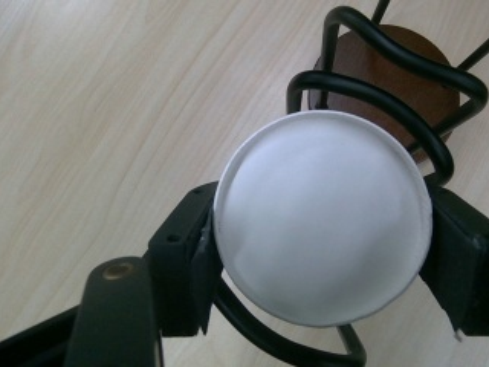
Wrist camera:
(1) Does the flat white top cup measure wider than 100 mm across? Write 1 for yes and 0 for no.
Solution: 0
